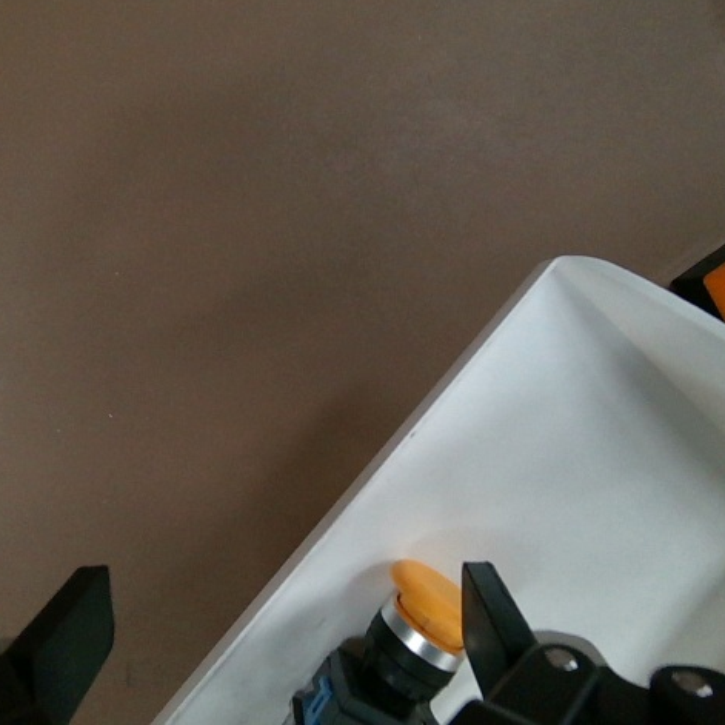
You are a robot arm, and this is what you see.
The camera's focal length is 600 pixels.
Q1. How far up or down in the gripper frame must the TCP shift to be aligned with the yellow button at <427, 602>?
A1. Estimate: 1.7 centimetres down.

Q2. The yellow button at <427, 602>, relative to the gripper: left side or right side?
A2. Hmm, right.

Q3. In this picture, how far from the camera is the yellow button at <427, 602>?
A3. The depth is 18.1 centimetres.

